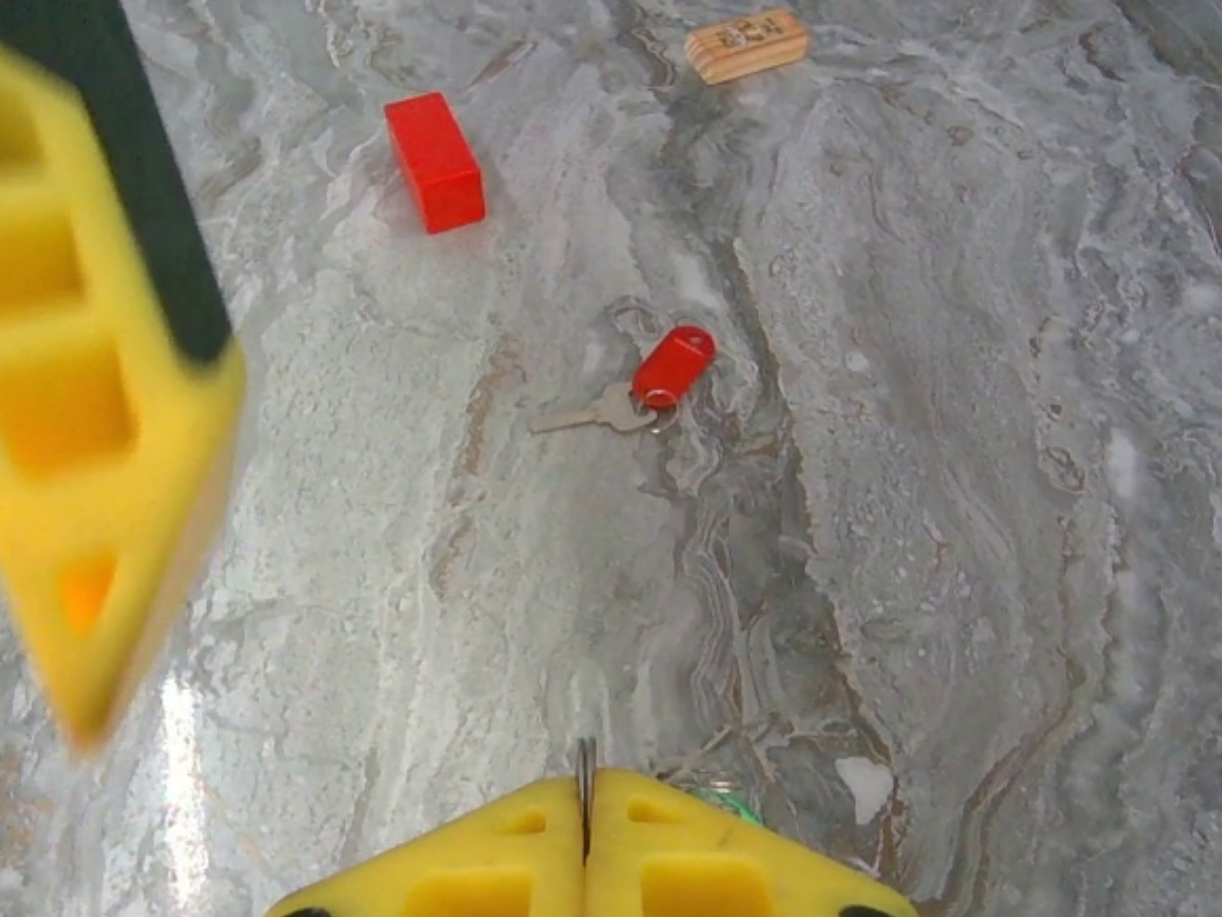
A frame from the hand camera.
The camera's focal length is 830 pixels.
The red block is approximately 0.034 m in width.
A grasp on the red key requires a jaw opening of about 0.023 m.
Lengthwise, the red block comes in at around 0.068 m.
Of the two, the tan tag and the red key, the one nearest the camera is the red key.
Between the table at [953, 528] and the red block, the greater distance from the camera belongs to the red block.
